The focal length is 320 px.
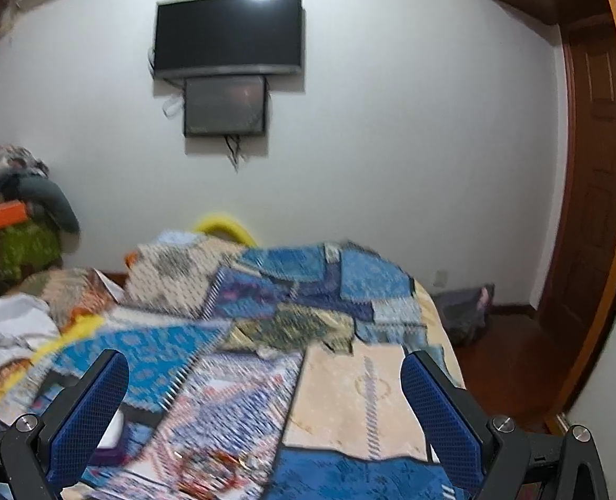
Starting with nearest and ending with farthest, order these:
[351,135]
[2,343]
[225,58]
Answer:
[2,343]
[225,58]
[351,135]

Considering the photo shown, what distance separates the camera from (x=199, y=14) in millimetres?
1222

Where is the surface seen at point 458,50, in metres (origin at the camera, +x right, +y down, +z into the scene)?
(0.870, -1.085, 1.404)

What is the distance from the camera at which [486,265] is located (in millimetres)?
1806

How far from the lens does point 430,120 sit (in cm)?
152.1

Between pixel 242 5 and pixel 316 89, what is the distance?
0.571m

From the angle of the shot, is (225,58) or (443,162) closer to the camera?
(225,58)

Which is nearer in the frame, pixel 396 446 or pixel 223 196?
pixel 396 446

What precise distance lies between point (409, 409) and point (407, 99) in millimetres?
1520

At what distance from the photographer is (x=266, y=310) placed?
0.667 m

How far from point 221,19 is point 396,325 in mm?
1515

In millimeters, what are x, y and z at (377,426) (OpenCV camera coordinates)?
(90, 209, 345)

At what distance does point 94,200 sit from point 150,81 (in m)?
0.731

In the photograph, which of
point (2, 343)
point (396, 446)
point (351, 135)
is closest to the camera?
point (396, 446)

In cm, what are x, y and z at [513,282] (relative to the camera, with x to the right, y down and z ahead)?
(139.5, 19.4, 186.3)

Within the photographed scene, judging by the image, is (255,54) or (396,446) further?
(255,54)

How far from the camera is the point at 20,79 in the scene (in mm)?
1213

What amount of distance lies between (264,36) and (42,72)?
136.2 cm

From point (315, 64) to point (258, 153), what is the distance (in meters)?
0.536

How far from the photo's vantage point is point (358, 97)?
1470 mm

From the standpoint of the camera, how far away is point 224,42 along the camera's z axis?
1.281 metres

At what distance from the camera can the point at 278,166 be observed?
5.100 ft

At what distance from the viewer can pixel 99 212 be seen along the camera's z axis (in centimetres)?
153.5
